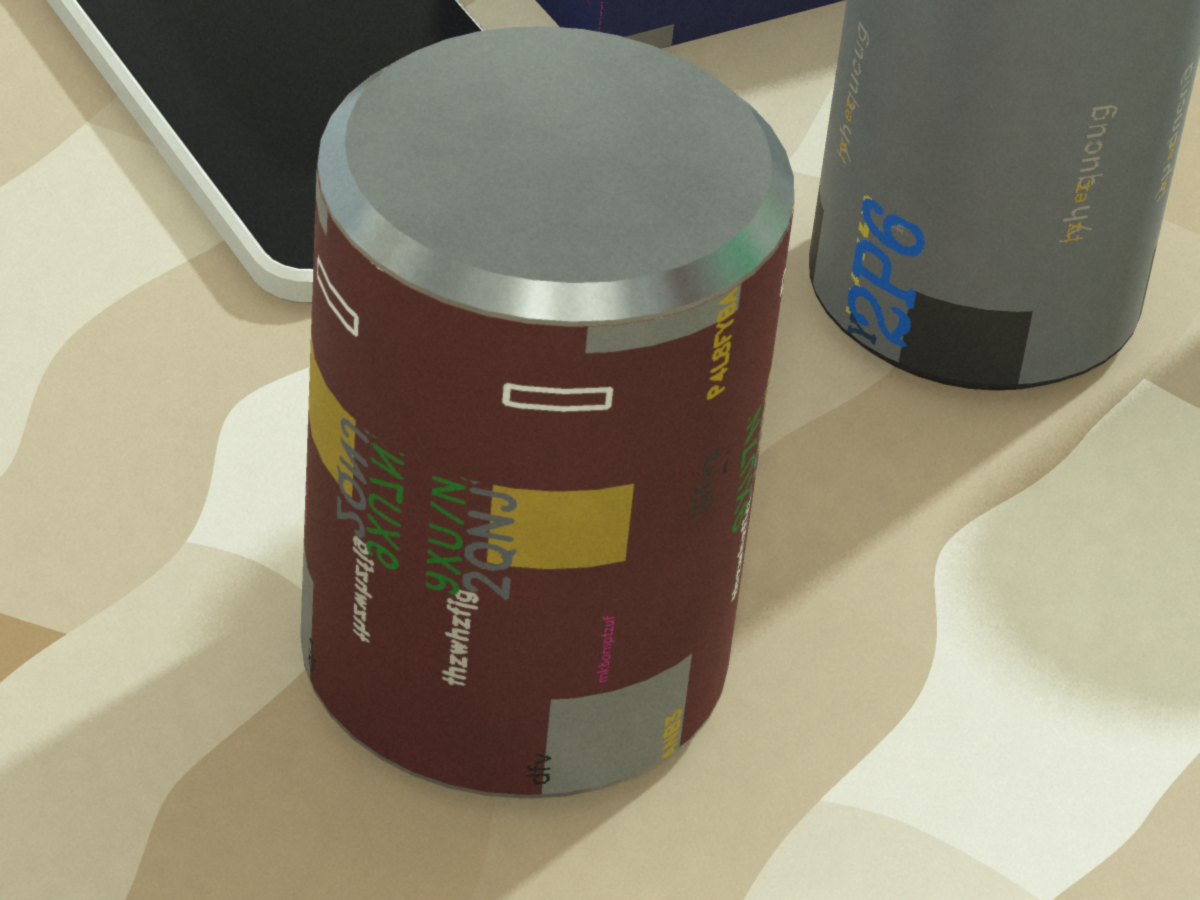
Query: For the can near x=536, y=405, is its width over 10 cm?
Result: No
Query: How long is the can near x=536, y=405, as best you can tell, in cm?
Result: 12.6
